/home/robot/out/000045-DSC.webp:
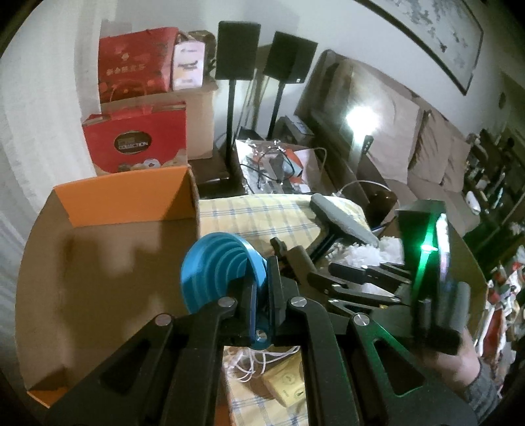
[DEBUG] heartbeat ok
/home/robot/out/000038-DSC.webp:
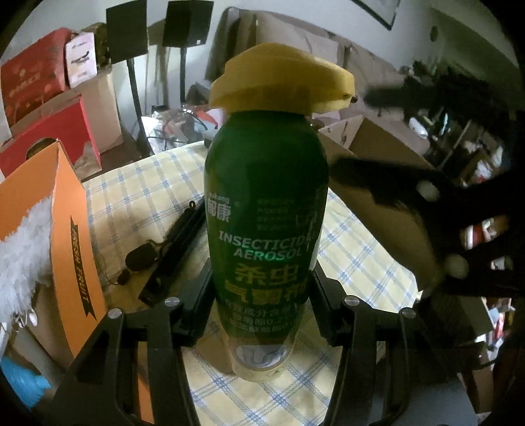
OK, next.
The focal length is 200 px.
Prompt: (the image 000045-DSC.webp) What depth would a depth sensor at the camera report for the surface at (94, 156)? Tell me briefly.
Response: It's about 42.9 centimetres away.

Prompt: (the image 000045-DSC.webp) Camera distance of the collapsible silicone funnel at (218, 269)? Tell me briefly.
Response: It's 13.8 centimetres away.

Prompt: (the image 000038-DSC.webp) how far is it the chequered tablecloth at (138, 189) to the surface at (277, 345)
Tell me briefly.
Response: 24.6 centimetres

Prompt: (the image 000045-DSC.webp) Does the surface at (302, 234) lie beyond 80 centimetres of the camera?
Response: no

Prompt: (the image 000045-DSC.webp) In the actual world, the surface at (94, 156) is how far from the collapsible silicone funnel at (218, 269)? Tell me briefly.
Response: Straight line: 57.7 centimetres.

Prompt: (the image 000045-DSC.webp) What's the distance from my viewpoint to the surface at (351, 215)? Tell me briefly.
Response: Looks like 38.8 centimetres.

